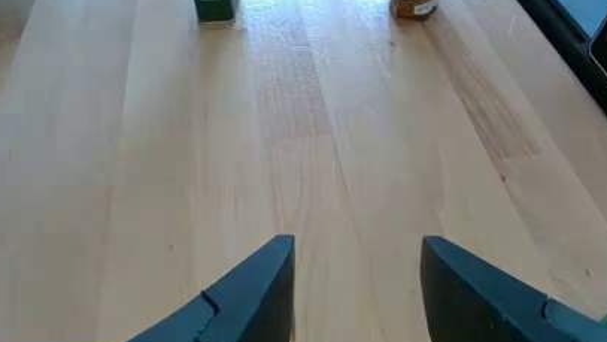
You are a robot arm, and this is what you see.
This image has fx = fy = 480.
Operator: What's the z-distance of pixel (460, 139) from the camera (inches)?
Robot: 12.4 inches
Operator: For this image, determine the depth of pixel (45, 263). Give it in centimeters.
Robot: 26.8 centimeters
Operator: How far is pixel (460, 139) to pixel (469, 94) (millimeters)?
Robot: 46 millimeters
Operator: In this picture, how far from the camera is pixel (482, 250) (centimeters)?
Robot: 26.2 centimeters
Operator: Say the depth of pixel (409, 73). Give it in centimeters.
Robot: 35.7 centimeters
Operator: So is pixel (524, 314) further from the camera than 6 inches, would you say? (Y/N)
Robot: N
